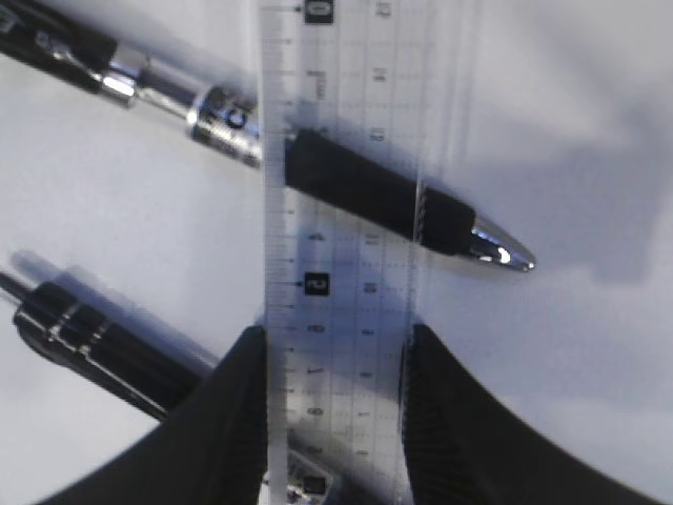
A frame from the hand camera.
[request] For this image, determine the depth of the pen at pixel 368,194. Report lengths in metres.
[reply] approx. 0.097 metres
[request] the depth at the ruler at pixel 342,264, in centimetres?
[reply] approx. 10.1 centimetres
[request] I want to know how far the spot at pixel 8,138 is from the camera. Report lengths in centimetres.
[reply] approx. 10.8 centimetres
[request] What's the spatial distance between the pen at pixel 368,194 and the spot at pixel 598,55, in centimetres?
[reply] approx. 4.9 centimetres
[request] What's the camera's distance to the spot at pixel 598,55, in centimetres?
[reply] approx. 9.6 centimetres
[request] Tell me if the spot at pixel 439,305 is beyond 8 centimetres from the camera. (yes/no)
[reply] yes
